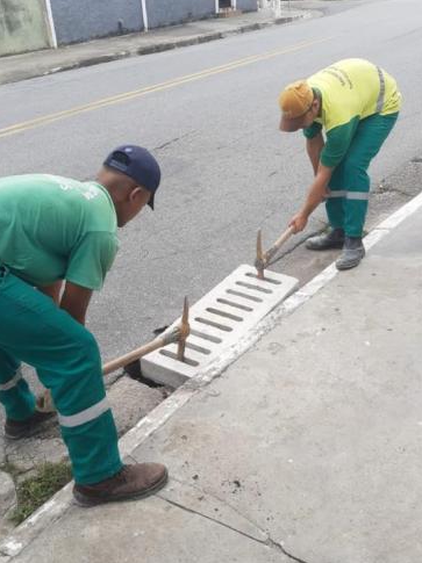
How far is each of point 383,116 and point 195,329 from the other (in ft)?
6.43

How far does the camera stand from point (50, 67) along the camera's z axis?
44.5ft

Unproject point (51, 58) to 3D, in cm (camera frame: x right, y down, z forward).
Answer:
(-359, -501, 1468)

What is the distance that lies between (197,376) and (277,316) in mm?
762

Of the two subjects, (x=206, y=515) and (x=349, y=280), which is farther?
(x=349, y=280)

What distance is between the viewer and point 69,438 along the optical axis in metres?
2.42

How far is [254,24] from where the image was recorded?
62.1 feet

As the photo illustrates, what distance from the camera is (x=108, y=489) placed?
251 centimetres

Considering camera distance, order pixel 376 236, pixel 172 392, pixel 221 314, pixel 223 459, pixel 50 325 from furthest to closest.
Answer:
pixel 376 236 → pixel 221 314 → pixel 172 392 → pixel 223 459 → pixel 50 325

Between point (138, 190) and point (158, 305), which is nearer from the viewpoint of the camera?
point (138, 190)

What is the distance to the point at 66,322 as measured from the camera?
2.30m

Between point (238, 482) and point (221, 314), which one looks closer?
point (238, 482)

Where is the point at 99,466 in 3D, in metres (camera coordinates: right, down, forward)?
(-0.44, 0.74, 2.47)

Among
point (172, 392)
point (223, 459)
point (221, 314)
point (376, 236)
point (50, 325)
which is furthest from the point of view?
point (376, 236)

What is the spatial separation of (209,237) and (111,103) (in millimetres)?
5244

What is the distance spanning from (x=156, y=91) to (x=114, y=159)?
8341 mm

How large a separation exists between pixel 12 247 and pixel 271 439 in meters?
1.42

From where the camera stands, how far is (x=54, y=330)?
7.44ft

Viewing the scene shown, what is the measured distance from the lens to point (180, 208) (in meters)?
5.78

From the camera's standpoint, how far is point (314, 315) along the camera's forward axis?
3847 mm

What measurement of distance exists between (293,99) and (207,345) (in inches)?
60.5

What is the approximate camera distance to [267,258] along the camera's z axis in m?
4.37

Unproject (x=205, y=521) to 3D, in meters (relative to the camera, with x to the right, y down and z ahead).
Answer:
(-0.02, 0.95, 2.44)
